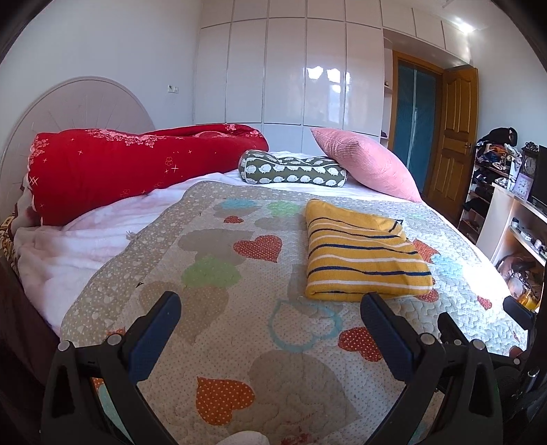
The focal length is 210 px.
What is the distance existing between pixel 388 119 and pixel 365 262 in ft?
9.334

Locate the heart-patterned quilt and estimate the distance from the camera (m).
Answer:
[217,274], 0.322 m

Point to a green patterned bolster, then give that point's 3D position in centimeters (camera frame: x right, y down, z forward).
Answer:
[292, 168], at (7.1, -19.7, 76.4)

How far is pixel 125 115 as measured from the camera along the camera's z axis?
1.201 m

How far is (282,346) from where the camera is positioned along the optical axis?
0.675 ft

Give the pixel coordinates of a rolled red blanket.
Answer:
(133, 163)

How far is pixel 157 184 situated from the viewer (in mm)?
663

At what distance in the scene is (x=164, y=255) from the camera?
352 millimetres

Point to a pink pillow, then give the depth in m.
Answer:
(369, 163), 0.624 m

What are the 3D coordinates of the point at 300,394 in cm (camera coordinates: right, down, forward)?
(2.7, 16.5, 15.4)

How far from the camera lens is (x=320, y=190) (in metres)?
0.741

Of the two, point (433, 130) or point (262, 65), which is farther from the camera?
point (433, 130)

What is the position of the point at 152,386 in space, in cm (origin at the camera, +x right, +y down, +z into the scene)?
(-12.5, 16.8, 14.2)

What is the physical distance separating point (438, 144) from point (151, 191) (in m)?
3.455

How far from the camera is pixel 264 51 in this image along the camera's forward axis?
1747 mm

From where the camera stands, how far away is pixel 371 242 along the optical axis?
0.308m

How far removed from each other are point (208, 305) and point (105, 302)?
0.529ft

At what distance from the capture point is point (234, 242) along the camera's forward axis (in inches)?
16.20

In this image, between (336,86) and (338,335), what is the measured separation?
229.4 cm

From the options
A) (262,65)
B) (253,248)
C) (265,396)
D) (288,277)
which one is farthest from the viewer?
(262,65)

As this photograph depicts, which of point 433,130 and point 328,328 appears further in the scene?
point 433,130
